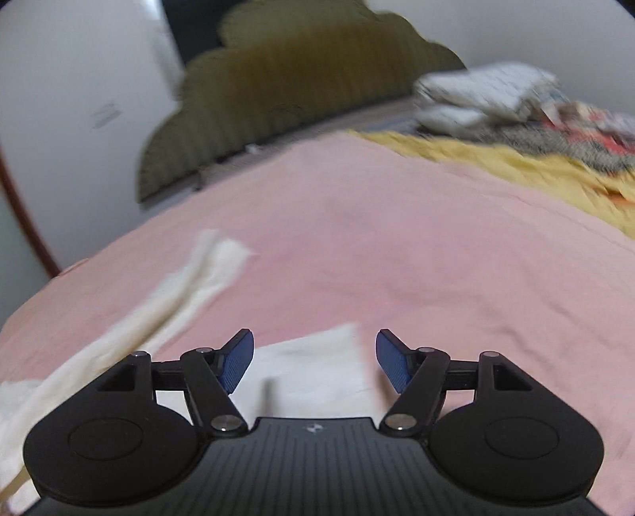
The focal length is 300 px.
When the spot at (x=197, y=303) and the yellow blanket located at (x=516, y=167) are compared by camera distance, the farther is the yellow blanket located at (x=516, y=167).
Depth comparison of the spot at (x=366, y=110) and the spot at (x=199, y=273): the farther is the spot at (x=366, y=110).
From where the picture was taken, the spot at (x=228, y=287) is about 311 millimetres away.
